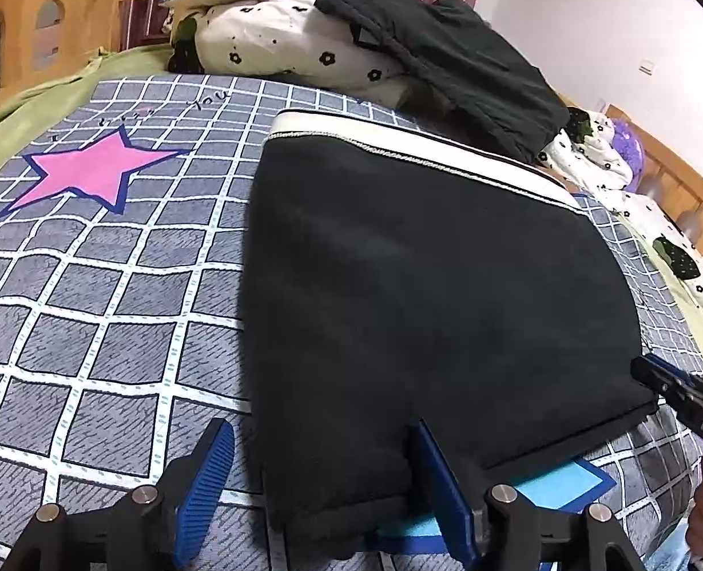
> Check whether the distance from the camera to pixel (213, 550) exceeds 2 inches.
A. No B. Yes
B
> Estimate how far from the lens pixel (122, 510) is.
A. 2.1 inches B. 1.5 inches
A
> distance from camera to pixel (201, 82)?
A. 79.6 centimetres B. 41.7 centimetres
B
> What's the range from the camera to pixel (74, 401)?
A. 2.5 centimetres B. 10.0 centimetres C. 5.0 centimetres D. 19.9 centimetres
B
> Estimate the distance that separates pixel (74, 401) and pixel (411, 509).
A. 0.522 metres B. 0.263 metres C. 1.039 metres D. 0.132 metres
D
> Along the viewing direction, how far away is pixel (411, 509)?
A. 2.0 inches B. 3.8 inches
B
